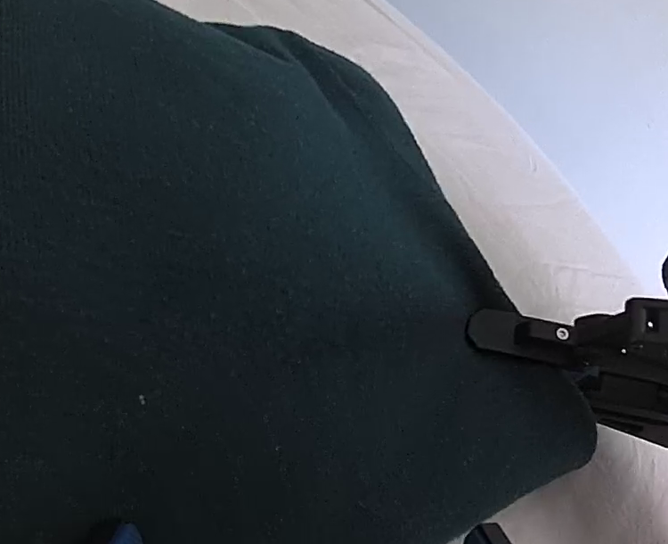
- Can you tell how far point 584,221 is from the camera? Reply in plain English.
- In camera coordinates, point 584,221 has a depth of 488 millimeters.
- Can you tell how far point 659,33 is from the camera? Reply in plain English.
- In camera coordinates, point 659,33 has a depth of 1040 millimeters.
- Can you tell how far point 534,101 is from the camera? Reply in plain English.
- In camera coordinates, point 534,101 has a depth of 1314 millimeters.
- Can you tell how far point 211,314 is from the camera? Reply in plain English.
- In camera coordinates, point 211,314 has a depth of 167 millimeters.
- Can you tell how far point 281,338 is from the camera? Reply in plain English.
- In camera coordinates, point 281,338 has a depth of 179 millimeters.
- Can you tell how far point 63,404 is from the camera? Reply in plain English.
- In camera coordinates, point 63,404 has a depth of 127 millimeters.
